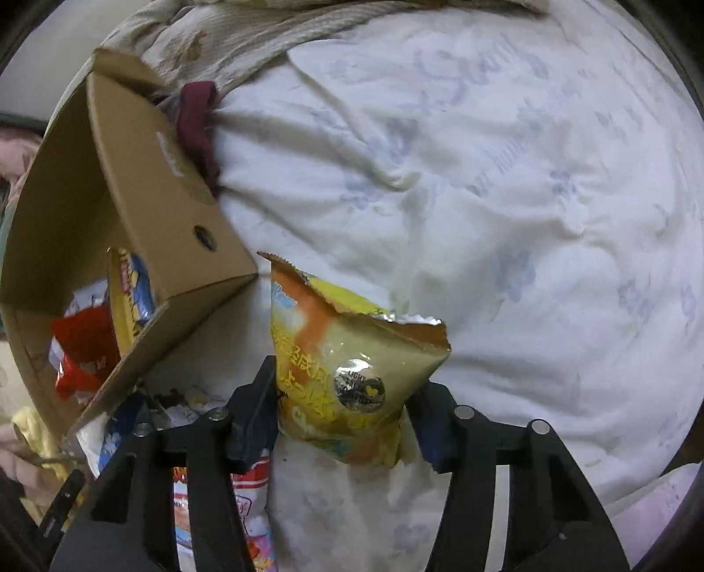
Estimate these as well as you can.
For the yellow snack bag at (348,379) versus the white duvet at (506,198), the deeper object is the white duvet.
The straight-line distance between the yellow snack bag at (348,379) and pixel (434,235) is 8 centimeters.
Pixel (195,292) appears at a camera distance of 10 centimeters.
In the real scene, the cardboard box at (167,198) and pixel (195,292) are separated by 6 centimeters, point to point.
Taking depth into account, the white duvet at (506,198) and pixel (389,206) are 6 centimeters apart.
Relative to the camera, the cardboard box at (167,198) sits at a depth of 11 centimeters.
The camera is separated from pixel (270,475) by 14 centimeters.
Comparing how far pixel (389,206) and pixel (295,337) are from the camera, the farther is pixel (389,206).
